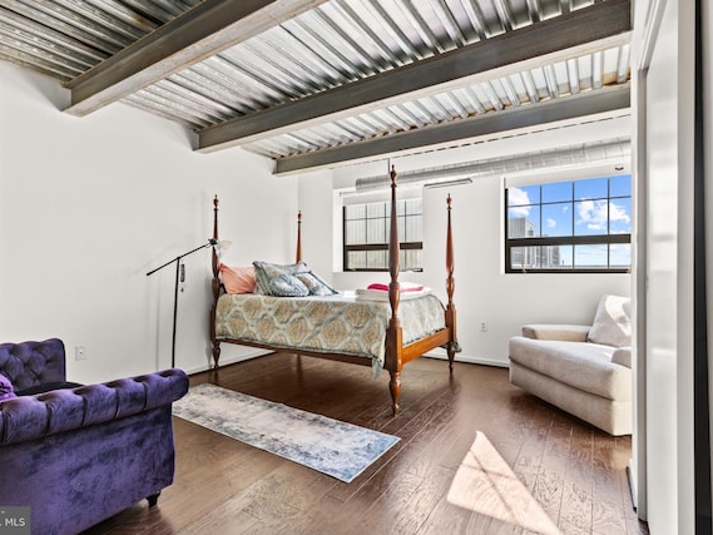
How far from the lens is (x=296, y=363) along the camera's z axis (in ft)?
15.4

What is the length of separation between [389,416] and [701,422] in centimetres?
244

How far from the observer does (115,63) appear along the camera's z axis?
2.72m

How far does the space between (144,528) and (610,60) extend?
3992 mm

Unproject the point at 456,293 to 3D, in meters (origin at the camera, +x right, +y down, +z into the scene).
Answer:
(1.21, 0.32, 4.78)

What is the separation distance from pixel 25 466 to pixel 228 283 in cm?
308

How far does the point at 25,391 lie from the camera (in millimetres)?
2192

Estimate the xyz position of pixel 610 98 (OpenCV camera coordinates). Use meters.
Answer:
(2.05, -1.37, 3.24)

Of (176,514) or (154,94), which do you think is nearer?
(176,514)

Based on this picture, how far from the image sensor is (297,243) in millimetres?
5605

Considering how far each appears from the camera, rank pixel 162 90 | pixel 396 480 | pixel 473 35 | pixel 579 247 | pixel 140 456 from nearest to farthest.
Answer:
pixel 140 456, pixel 396 480, pixel 473 35, pixel 162 90, pixel 579 247

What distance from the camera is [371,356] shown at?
3.17 meters

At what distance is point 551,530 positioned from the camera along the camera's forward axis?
1735 mm

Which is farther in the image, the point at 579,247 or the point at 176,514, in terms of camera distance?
the point at 579,247

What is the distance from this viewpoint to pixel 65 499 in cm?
150

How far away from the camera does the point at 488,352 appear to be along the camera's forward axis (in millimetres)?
4577

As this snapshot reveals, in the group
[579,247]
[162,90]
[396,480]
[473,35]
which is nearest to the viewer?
[396,480]

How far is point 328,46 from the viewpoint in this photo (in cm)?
268

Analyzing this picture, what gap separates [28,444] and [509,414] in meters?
2.95

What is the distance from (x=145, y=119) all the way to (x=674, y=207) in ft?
14.0

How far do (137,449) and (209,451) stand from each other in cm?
78

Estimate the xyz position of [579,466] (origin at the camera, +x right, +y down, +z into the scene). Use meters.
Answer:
(1.27, 1.13, 2.27)

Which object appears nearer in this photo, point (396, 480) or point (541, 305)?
point (396, 480)
